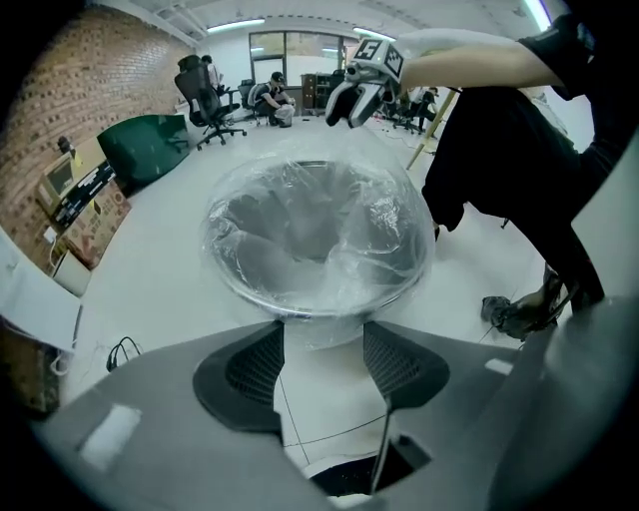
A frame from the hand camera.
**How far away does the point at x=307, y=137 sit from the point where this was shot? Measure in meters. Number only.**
1.432

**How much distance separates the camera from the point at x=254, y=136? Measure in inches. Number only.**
62.1

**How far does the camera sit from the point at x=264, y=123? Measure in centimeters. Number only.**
222.1

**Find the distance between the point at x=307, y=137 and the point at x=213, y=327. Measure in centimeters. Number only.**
184.5

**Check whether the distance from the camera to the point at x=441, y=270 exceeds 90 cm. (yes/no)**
No

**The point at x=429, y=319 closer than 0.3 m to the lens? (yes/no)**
No

